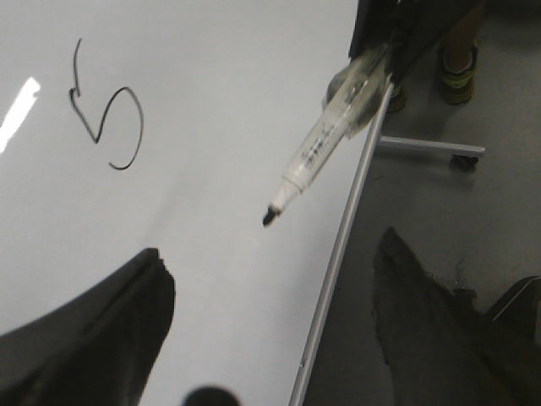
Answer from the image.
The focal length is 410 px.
**Question:** is there a wheeled stand leg here
Answer yes or no.
**Answer:** yes

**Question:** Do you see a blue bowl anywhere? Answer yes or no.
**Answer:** no

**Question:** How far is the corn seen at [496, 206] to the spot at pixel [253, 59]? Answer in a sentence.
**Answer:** I can't find the corn in this picture.

